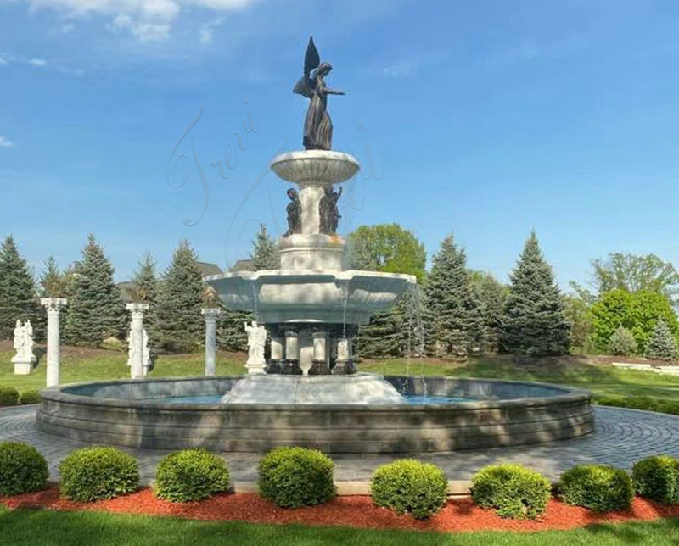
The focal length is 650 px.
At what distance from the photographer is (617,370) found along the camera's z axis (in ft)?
127

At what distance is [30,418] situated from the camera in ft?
49.5

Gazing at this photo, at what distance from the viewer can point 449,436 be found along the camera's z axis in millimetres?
10492

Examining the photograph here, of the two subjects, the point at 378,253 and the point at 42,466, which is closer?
the point at 42,466

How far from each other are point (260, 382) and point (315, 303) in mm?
2332

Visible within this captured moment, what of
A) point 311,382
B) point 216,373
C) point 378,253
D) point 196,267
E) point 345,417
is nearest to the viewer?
point 345,417

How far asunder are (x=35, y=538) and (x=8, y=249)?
48.1m

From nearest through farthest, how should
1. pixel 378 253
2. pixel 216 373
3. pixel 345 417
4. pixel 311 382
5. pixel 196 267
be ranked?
pixel 345 417, pixel 311 382, pixel 216 373, pixel 196 267, pixel 378 253

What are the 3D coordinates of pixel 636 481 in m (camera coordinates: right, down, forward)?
(3.61, 2.54, 7.90)

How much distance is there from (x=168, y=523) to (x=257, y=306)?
7549 millimetres

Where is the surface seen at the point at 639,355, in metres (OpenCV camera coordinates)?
(29.33, 8.09, 63.62)

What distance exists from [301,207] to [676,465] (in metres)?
10.2

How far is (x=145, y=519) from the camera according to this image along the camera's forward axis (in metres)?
7.00

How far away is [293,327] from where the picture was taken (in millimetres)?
14742

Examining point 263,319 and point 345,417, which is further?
point 263,319

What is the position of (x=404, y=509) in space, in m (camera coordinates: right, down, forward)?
(0.72, 2.64, 7.23)

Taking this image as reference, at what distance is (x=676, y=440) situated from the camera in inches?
481

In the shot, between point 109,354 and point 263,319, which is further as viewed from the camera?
point 109,354

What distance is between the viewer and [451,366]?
40469mm

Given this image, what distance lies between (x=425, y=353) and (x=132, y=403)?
118ft

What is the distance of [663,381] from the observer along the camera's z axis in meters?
35.7

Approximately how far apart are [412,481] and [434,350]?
1521 inches

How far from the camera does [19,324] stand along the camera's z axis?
126 feet
